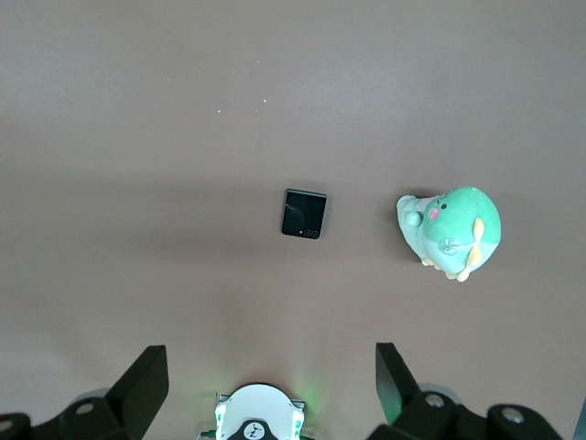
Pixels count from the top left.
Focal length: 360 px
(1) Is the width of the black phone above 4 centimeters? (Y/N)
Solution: Y
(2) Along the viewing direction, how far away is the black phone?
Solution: 63.2 centimeters
